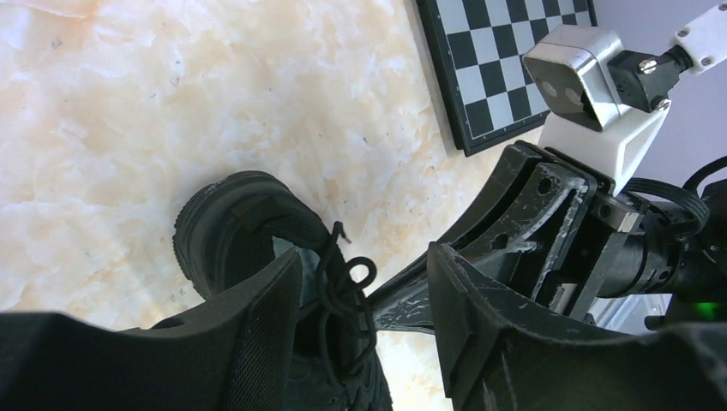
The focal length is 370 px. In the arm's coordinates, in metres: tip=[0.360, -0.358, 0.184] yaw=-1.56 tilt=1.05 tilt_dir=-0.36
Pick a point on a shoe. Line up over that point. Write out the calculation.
Shoe: at (243, 220)
Where the gripper would land: (259, 243)
Error right in the image ~ -0.036 m
Error up in the image ~ 0.014 m
Image right, in the arm's axes = (cos(yaw), sin(yaw)) = (cos(-1.56), sin(-1.56)) = (0.011, -1.000)
Image up, in the arm's axes = (-sin(yaw), cos(yaw)) = (1.000, 0.011)
Move = error right * image right + error up * image up = -0.036 * (0.011, -1.000) + 0.014 * (1.000, 0.011) = (0.014, 0.036) m
Target = tip + move = (0.360, -0.358) + (0.014, 0.036) = (0.374, -0.322) m
Length of the move = sqrt(0.014**2 + 0.036**2) = 0.039 m
Already lined up (within 0.02 m)? 0.039 >= 0.02, so no
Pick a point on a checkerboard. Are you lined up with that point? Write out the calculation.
Checkerboard: at (483, 32)
Where the gripper would land: (259, 243)
Error right in the image ~ 0.223 m
Error up in the image ~ 0.223 m
Image right, in the arm's axes = (cos(yaw), sin(yaw)) = (cos(-1.56), sin(-1.56)) = (0.011, -1.000)
Image up, in the arm's axes = (-sin(yaw), cos(yaw)) = (1.000, 0.011)
Move = error right * image right + error up * image up = 0.223 * (0.011, -1.000) + 0.223 * (1.000, 0.011) = (0.225, -0.221) m
Target = tip + move = (0.360, -0.358) + (0.225, -0.221) = (0.585, -0.579) m
Length of the move = sqrt(0.225**2 + (-0.221)**2) = 0.315 m
Lined up (within 0.02 m)? 0.315 >= 0.02, so no
